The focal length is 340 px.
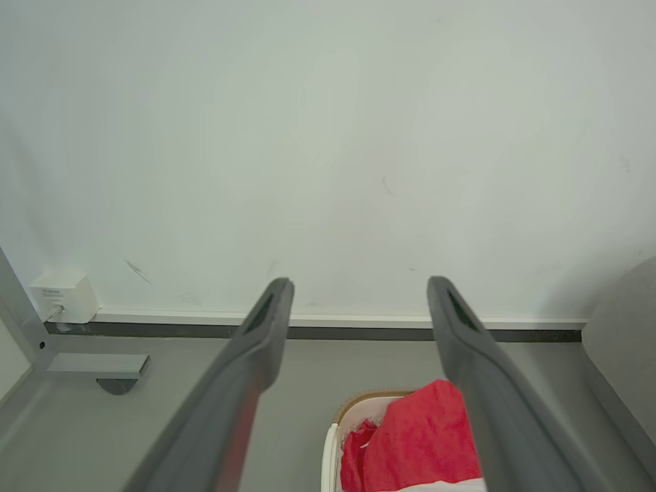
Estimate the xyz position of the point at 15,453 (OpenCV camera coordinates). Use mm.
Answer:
(-513, 339, 534)

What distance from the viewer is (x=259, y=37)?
1.579ft

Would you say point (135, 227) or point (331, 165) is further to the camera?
point (135, 227)

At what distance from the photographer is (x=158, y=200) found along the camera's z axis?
60.9 cm

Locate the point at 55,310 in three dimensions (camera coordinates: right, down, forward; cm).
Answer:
(-53.4, 12.7, 66.9)

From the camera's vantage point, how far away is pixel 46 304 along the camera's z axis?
0.667 meters

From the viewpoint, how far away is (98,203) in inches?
24.18

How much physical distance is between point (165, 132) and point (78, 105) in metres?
0.131

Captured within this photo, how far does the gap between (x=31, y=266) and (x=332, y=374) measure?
640 millimetres

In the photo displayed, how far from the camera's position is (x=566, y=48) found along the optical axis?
0.470m

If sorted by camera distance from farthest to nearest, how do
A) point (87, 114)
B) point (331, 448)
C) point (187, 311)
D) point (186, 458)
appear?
point (187, 311) → point (87, 114) → point (331, 448) → point (186, 458)

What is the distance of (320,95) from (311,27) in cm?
8.8

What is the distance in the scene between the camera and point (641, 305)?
19.22 inches

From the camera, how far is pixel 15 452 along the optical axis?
536 millimetres

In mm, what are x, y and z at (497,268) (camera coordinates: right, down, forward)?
(354, 46, 668)

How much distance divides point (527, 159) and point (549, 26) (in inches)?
7.70

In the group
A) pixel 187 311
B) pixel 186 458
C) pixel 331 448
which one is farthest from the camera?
pixel 187 311

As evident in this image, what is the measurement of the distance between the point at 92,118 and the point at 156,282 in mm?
316

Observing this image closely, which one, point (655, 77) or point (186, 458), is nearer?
point (186, 458)

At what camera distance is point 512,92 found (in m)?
0.504

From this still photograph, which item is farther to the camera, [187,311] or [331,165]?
[187,311]

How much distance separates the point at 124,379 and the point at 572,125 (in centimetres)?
90.1

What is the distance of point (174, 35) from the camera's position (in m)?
0.483
